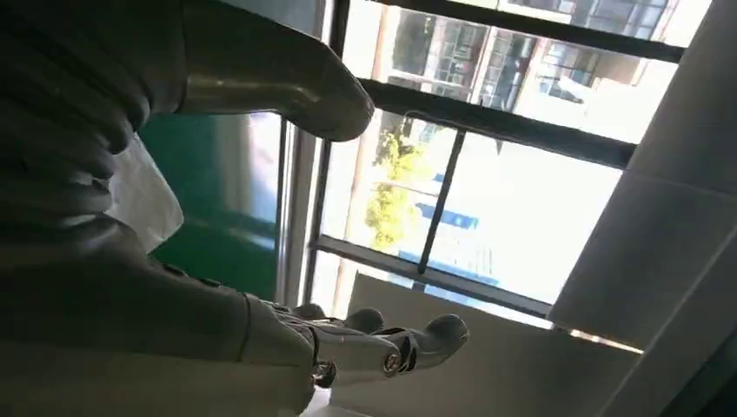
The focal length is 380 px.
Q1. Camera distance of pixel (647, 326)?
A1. As far as I can tell, pixel (647, 326) is 1.65 metres from the camera.

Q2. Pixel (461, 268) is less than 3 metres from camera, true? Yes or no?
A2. yes

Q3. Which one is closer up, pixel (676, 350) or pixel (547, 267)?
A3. Pixel (676, 350) and pixel (547, 267) differ in depth, and the closer of them is pixel (676, 350).

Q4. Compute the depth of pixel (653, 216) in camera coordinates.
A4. The camera sees pixel (653, 216) at a depth of 1.52 metres.

